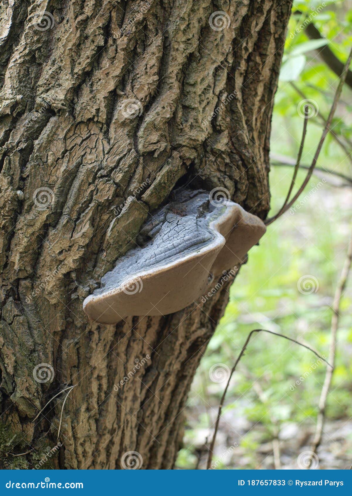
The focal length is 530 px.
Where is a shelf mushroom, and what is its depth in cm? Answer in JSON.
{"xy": [175, 258], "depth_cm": 49.9}
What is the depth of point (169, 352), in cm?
62.2
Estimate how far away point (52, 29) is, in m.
0.521
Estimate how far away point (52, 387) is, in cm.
56.3
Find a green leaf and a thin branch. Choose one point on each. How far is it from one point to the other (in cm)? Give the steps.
Green leaf: pixel (308, 46), depth: about 68.7 cm
Thin branch: pixel (232, 371), depth: about 66.4 cm
Difference in the image plane: about 42.8 cm
Depth difference = 68.7 - 66.4 = 2.3 cm
Distance = sqrt(difference in the image plane^2 + depth difference^2) = sqrt(42.8^2 + 2.3^2) = 42.9 cm
